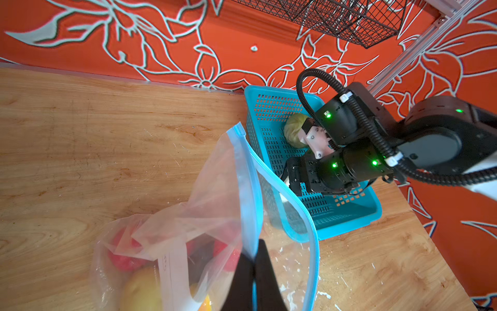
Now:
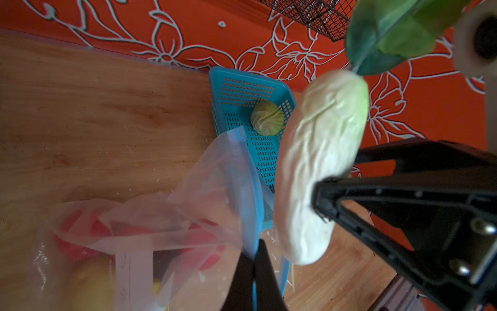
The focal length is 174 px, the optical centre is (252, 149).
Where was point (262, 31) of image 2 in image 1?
[292, 50]
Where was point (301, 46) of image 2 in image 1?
[330, 59]
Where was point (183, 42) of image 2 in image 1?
[221, 68]
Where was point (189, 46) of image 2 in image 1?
[225, 71]
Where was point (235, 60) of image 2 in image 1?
[266, 79]
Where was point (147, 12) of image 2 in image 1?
[192, 47]
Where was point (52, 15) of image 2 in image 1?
[123, 59]
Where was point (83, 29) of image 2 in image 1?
[144, 67]
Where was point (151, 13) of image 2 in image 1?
[195, 47]
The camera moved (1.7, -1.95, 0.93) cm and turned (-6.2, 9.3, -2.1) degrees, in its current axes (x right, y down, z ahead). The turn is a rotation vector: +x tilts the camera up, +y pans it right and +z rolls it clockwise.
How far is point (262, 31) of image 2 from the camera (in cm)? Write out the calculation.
Same point in image 1: (292, 50)
Lens distortion: small, but non-square pixels can throw off triangulation
Depth by eye: about 50.5 cm
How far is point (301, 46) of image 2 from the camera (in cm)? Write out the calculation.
Same point in image 1: (330, 59)
Lens distortion: small, but non-square pixels can throw off triangulation
Depth by eye: about 59.2 cm
